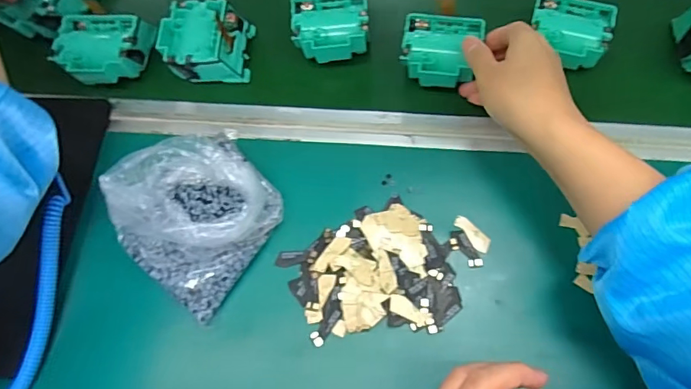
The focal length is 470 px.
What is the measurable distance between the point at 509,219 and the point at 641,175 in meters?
0.129

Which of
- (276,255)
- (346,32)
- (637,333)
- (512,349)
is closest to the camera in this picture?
(637,333)

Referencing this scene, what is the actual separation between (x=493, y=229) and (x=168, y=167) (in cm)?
28.5

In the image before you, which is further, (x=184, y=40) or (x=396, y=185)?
(x=184, y=40)

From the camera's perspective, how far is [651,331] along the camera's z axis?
267 mm

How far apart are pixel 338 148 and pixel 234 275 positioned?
0.146m

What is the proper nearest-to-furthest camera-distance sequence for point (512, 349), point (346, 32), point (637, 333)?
point (637, 333) < point (512, 349) < point (346, 32)

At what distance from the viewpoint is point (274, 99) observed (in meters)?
0.505

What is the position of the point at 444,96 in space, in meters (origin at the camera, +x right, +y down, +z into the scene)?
(0.098, -0.096, 0.449)

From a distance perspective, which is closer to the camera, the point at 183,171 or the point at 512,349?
the point at 512,349

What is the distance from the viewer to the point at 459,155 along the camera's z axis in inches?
16.55

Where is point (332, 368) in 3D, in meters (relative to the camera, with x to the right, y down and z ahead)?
(-0.009, 0.136, 0.369)

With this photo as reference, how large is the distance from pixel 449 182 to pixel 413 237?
2.43 inches

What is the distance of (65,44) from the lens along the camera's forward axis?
19.33 inches

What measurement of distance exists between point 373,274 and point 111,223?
0.758 ft

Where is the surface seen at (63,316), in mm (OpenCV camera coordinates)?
(-230, 100, 412)

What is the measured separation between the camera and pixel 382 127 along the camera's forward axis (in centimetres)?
44.6

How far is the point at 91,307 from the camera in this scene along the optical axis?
16.23 inches

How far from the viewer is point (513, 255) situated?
1.259 feet

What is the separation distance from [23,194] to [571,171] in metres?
0.371

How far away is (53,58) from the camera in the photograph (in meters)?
0.482

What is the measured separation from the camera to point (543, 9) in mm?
430

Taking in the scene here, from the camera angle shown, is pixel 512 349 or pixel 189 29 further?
pixel 189 29
